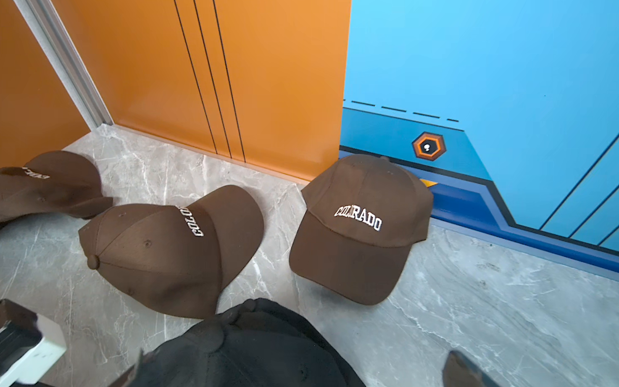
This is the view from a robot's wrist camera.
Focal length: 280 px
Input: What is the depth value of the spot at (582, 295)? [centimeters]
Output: about 38.0 centimeters
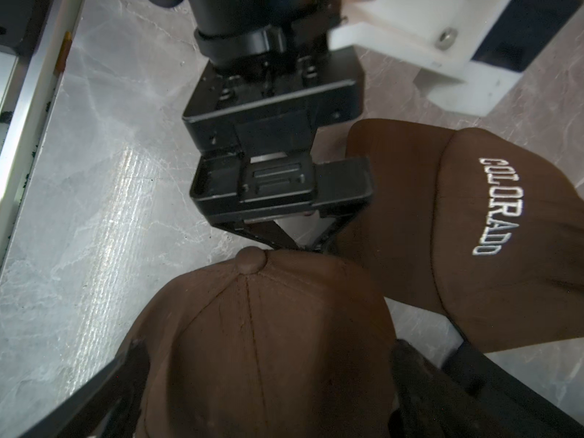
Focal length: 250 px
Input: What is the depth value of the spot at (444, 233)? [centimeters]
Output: about 20.4 centimeters
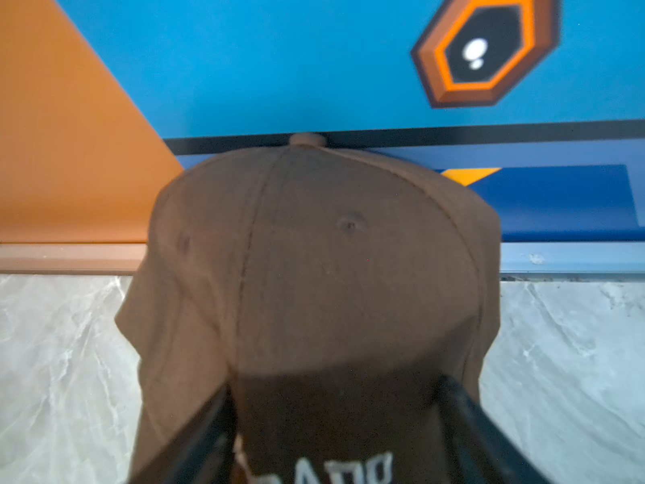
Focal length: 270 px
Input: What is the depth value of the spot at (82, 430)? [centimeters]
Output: about 15.2 centimeters
